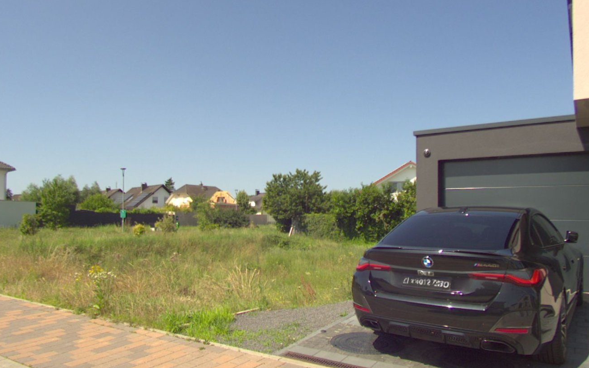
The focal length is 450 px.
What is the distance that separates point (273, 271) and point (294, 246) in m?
12.8

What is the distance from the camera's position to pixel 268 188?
48270 mm

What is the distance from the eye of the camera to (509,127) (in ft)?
26.8

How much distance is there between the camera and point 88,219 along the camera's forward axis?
4416 cm

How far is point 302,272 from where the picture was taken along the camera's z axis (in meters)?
21.9

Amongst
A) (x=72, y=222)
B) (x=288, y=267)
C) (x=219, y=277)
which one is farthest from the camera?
(x=72, y=222)

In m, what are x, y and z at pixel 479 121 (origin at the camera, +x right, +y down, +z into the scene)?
(3.17, -1.03, 8.24)

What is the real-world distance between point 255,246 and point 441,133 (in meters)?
24.1

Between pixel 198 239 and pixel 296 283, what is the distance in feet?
32.4

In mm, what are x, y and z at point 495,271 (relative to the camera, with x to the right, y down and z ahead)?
(1648, 712, 3888)

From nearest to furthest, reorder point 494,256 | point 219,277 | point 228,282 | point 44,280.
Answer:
1. point 494,256
2. point 44,280
3. point 228,282
4. point 219,277

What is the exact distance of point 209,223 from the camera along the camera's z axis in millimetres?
39304

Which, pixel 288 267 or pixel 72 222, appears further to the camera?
pixel 72 222

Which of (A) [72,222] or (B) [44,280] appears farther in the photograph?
(A) [72,222]

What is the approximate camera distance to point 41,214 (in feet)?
113

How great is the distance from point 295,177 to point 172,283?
31.1 meters

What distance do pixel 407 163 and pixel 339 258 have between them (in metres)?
28.6

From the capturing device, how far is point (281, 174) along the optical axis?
47.0 metres

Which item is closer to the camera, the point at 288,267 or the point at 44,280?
the point at 44,280

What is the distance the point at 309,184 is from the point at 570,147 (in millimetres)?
39151

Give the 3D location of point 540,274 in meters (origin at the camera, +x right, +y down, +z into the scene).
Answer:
(1.98, 0.72, 3.86)

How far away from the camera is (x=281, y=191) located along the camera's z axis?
46.8m

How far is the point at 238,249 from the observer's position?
29582mm
